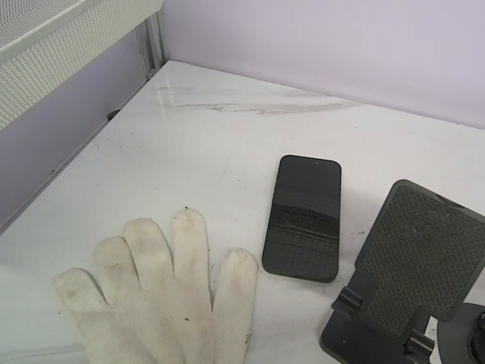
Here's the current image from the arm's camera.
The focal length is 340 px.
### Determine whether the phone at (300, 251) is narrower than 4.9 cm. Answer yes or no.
no

